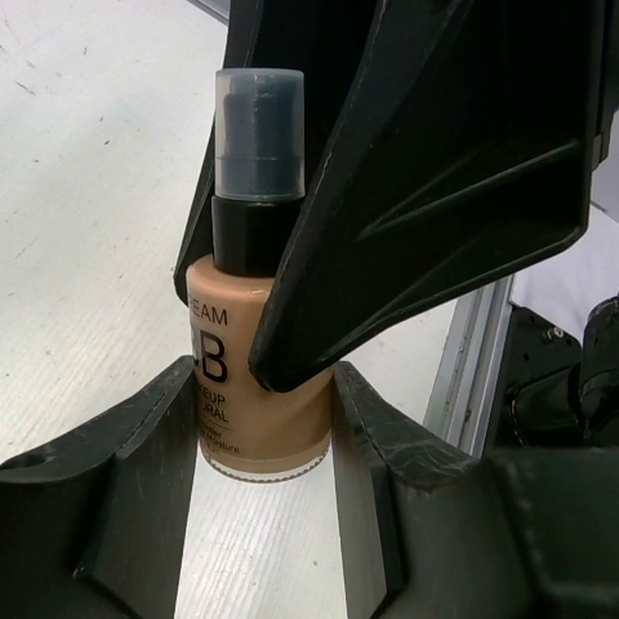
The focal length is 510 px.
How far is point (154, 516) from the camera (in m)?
0.099
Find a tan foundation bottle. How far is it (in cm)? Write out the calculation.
Location: (261, 435)
Edge pixels: (237, 69), (271, 480)
Size in pixels = √((271 − 237)² + (480 − 69)²) = 412 px
True size ≈ 9.5 cm
Distance = focal length × true size ÷ size in pixels = 510 × 9.5 ÷ 412 = 11.8 cm
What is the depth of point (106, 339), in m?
0.308
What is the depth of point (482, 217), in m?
0.112
